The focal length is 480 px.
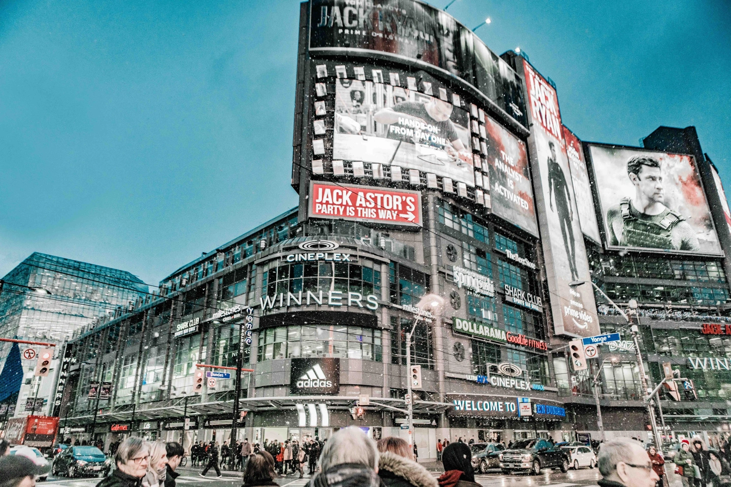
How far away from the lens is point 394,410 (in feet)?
123

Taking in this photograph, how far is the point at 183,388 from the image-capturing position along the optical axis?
155 feet

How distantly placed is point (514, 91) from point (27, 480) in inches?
2759

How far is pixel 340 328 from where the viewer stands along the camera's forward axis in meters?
37.0

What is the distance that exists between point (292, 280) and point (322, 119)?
18.0 m

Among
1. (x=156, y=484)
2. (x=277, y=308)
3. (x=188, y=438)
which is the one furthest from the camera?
(x=188, y=438)

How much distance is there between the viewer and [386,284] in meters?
40.2

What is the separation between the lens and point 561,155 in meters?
68.6

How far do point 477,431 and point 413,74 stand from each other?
37.6 m

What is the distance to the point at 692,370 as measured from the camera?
63.6 metres

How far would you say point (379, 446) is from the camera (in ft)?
15.8

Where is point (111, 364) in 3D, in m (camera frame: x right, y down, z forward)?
(-33.43, 15.96, 63.78)

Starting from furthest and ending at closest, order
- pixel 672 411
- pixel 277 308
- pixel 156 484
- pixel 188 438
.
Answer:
pixel 672 411, pixel 188 438, pixel 277 308, pixel 156 484

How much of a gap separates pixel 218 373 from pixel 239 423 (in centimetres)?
1288

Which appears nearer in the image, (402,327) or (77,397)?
(402,327)

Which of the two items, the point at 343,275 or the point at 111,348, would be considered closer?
the point at 343,275

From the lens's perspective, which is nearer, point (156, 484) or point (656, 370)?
point (156, 484)

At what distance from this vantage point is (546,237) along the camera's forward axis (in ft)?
192

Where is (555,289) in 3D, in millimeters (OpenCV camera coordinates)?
(21676, 5238, 55156)

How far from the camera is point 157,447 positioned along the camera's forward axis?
5.90 meters

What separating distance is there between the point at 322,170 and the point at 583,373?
1532 inches

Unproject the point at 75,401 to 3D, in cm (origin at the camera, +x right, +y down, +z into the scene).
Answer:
(-4303, 2342, 7188)

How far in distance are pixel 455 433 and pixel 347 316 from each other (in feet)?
50.8
